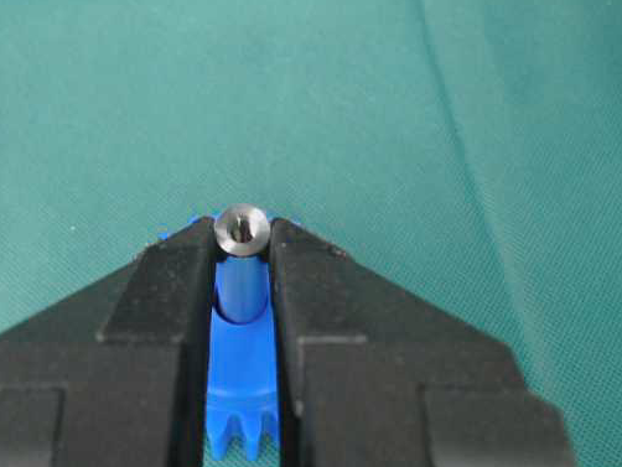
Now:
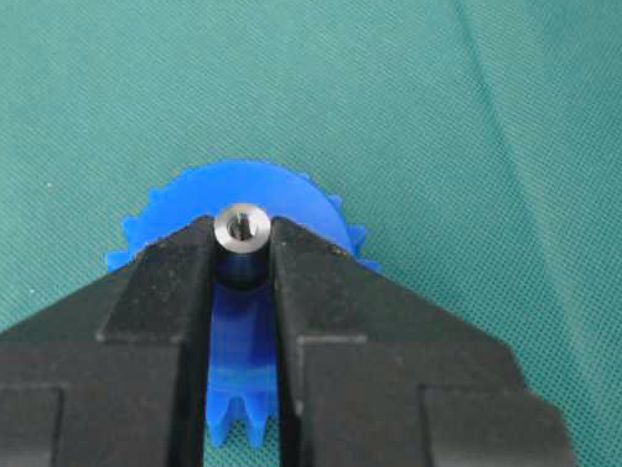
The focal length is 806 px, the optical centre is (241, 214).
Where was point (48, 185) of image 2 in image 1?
[72, 228]
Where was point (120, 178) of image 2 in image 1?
[135, 222]
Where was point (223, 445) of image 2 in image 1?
[222, 459]
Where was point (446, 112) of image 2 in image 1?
[424, 163]
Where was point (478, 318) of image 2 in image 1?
hidden
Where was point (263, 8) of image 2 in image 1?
[261, 69]
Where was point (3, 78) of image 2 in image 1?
[31, 133]
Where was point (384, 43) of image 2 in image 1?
[369, 101]
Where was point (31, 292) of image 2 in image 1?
hidden
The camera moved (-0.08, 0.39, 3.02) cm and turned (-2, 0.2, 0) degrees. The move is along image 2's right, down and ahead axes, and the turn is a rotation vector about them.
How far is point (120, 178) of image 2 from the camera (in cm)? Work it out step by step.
Same point in image 1: (135, 222)
Lens distortion: small
With the camera's turn undone = (135, 222) rotated by (2, -0.2, 0) degrees = (132, 194)
Parallax in y = 194 − 178 = 16 px
Pixels from centre = 194 − 214 = -20 px
Depth = (focal length × move down − pixels from centre × move ahead) ÷ parallax = (806 × 0.39 − (-20) × 3.02) ÷ 16 = (314.34 − (-60.4)) ÷ 16 = 374.74 ÷ 16 = 23.4 cm
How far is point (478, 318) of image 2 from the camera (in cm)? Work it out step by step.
Same point in image 1: hidden, so can't triangulate
Depth ≈ 21.2 cm
